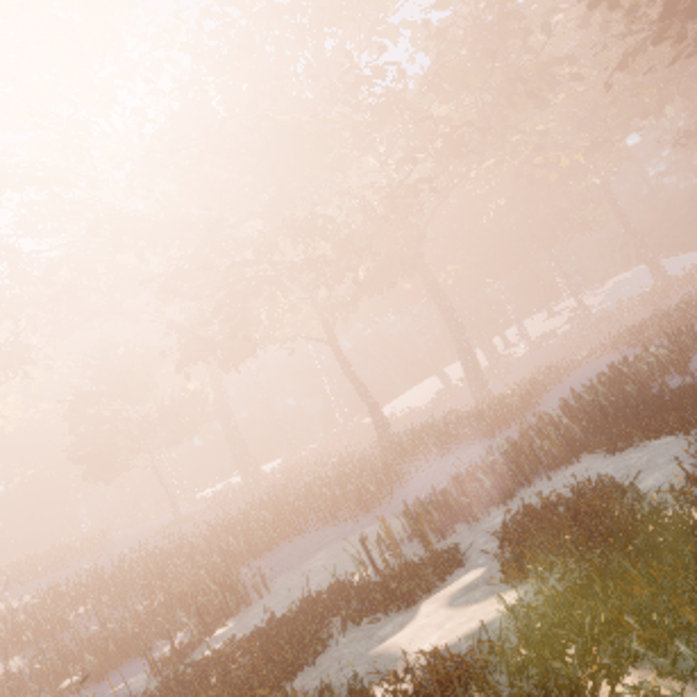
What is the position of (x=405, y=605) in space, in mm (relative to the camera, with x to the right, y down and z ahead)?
(1009, 4531, 12544)

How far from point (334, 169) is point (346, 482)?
20.0m

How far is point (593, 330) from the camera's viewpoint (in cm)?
5889

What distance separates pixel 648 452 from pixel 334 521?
18.2 meters

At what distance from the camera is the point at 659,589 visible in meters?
7.05

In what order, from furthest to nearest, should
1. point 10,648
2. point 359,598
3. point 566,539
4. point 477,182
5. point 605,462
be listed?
point 477,182 > point 10,648 > point 605,462 > point 359,598 > point 566,539

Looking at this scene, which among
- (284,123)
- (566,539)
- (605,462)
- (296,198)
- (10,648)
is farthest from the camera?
(296,198)

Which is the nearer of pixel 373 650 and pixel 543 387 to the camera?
pixel 373 650

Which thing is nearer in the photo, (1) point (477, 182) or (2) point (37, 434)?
(1) point (477, 182)

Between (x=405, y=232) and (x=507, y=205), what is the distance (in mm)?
24562

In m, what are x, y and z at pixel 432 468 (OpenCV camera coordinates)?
(3.77, 5.41, 32.05)

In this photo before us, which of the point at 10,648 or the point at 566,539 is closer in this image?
the point at 566,539

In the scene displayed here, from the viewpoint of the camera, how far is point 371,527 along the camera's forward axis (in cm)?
2665

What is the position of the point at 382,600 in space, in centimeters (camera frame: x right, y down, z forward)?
(61, 446, 1258)

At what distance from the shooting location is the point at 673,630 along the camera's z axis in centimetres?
638

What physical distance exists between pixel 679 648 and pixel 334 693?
4.99 metres

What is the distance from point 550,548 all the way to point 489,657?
2.38 meters

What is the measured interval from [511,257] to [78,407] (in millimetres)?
40223

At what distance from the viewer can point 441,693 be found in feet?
26.1

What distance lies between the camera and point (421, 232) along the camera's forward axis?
156ft

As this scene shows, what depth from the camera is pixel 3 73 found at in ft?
165

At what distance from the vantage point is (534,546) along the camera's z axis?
36.5 ft

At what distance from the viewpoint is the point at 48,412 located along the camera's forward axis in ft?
234
